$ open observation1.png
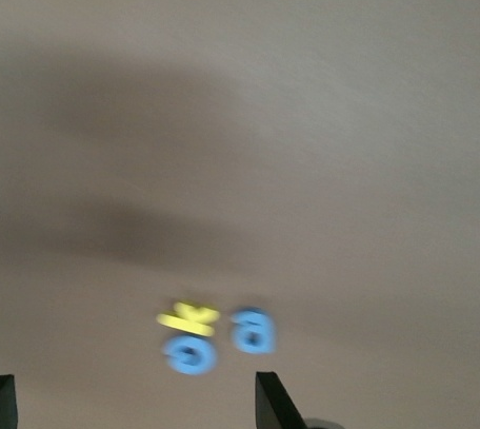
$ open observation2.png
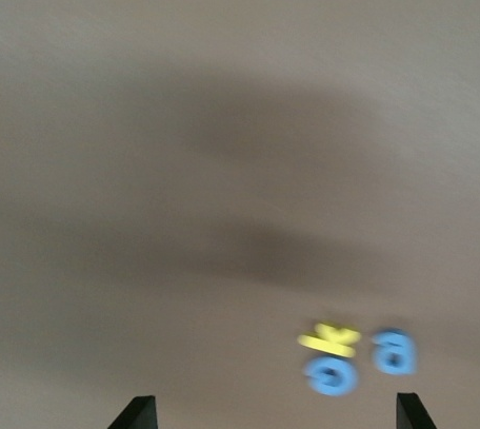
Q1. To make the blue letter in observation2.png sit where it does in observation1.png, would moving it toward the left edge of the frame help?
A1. yes

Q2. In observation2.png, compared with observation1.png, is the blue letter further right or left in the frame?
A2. right

